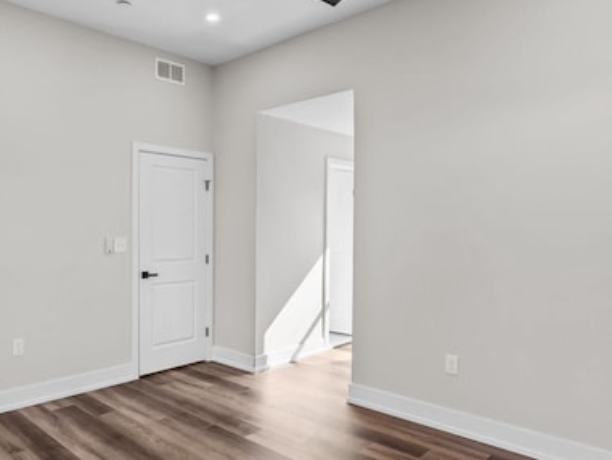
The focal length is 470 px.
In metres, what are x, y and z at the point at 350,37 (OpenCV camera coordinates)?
(0.32, -1.51, 3.91)

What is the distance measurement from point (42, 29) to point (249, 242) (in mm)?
2505

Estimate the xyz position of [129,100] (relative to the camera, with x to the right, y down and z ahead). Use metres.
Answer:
(-1.58, -1.15, 4.06)

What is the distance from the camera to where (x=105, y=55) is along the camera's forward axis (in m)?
3.88

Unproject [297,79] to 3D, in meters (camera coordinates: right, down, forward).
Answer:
(-0.10, -1.30, 4.23)

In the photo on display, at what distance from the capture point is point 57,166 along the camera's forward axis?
351cm

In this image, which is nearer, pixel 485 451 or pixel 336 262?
pixel 485 451

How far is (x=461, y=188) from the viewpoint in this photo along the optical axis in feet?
11.1

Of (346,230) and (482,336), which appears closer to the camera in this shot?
(482,336)

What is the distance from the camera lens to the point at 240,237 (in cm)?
465

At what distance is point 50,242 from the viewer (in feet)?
11.3

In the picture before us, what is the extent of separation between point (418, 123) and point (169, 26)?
2140 mm

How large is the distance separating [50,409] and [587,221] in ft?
12.3

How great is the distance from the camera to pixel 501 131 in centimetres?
325

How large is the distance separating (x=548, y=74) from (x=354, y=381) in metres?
2.44

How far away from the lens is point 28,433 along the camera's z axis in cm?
284

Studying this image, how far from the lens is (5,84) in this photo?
3.22 metres

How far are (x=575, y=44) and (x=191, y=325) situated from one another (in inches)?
146

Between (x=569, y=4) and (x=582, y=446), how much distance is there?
251 centimetres

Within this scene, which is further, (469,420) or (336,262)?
(336,262)

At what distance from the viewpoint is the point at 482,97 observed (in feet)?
10.9

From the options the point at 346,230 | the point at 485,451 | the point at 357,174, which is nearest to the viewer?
the point at 485,451

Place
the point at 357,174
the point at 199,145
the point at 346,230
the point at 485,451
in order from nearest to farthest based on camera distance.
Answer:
1. the point at 485,451
2. the point at 357,174
3. the point at 199,145
4. the point at 346,230
